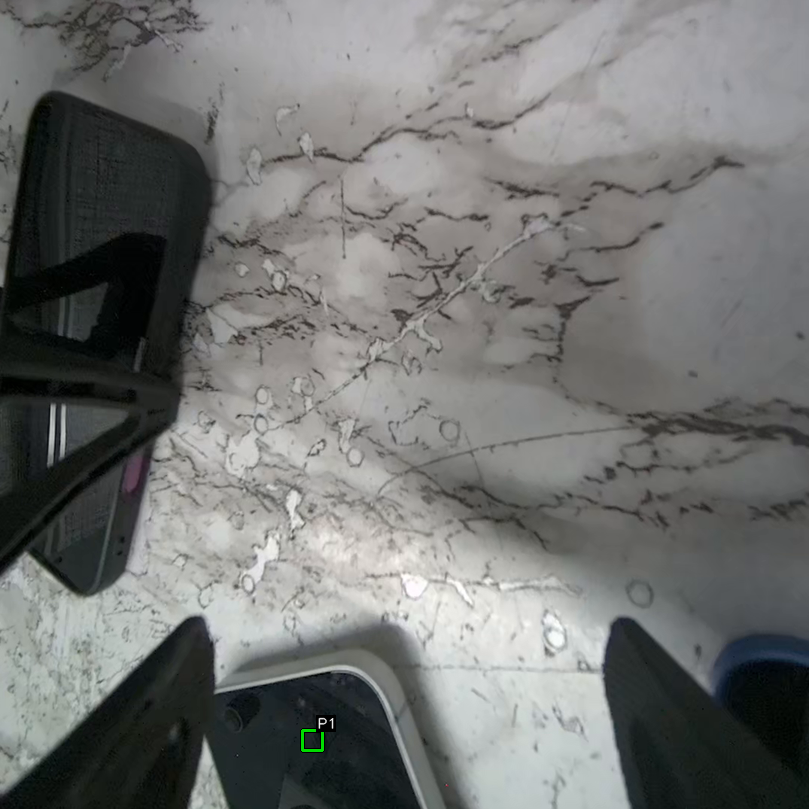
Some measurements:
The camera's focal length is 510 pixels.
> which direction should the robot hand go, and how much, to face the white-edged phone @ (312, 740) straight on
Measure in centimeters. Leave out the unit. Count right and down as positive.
-2.5, 5.8
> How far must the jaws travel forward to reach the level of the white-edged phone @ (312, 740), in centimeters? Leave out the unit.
1.6
